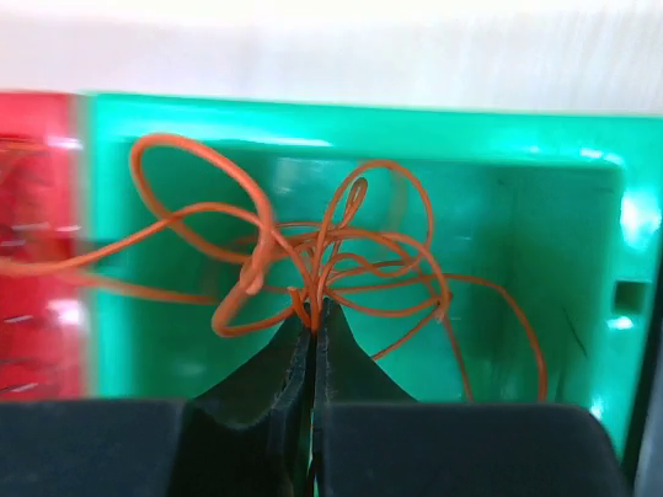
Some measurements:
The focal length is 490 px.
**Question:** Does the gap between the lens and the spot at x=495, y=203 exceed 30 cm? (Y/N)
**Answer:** N

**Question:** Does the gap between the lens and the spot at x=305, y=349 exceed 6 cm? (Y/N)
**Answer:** Y

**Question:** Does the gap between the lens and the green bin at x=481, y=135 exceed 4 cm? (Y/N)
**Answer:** Y

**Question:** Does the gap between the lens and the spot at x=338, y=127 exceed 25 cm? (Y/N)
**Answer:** N

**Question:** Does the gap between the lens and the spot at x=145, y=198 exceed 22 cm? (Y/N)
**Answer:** N

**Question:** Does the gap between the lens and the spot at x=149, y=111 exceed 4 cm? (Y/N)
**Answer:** Y

